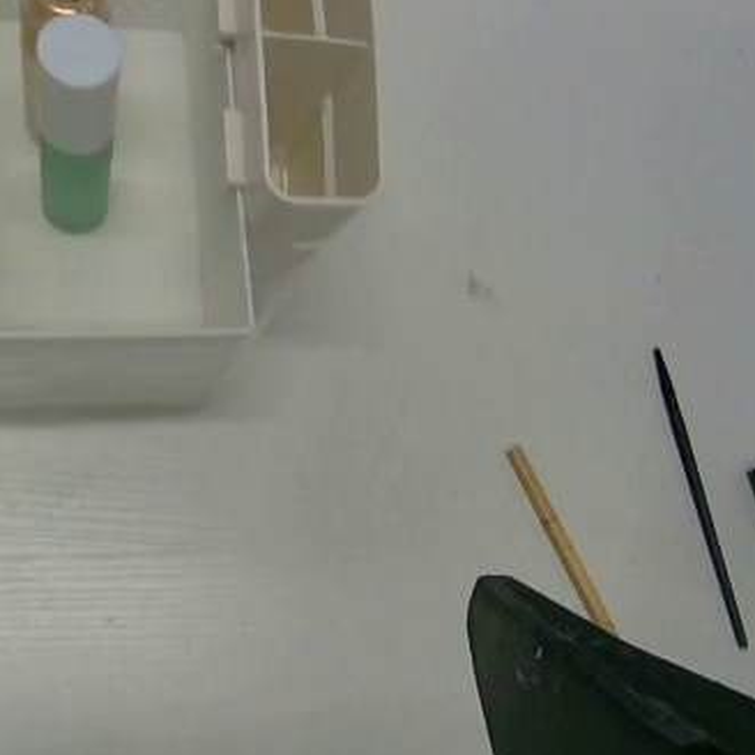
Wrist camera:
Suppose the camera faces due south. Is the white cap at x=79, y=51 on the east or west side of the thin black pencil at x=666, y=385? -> East
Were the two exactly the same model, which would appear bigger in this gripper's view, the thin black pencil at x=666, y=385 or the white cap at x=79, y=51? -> The white cap
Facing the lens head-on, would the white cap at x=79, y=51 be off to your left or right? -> Right
